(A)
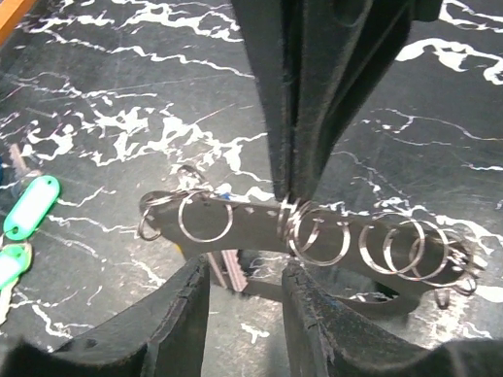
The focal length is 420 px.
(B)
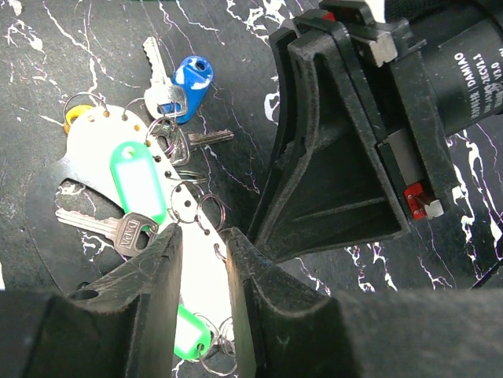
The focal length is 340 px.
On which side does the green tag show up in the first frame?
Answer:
left
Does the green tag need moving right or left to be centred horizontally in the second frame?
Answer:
right
